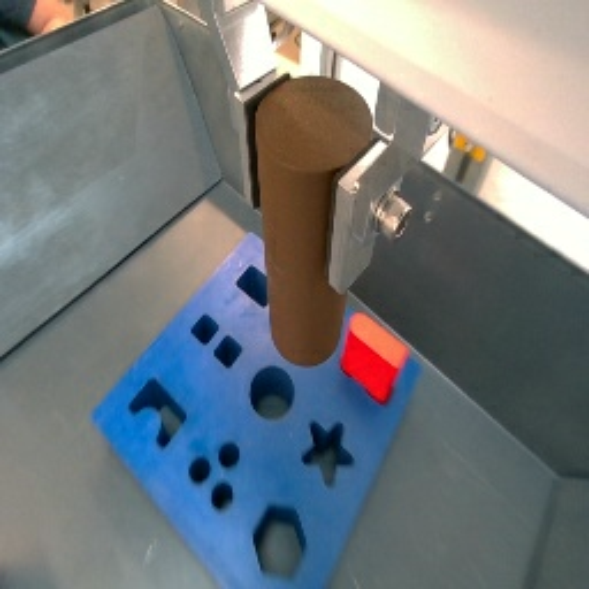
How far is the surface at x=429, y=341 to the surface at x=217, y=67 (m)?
Approx. 0.367m.
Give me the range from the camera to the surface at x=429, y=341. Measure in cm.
Approx. 41.1cm.
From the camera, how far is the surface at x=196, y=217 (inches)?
Approx. 20.3in.
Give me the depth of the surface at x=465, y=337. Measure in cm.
Approx. 37.5cm.
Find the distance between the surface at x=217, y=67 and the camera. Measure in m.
Approx. 0.462m.
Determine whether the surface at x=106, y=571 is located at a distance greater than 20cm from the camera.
Yes.
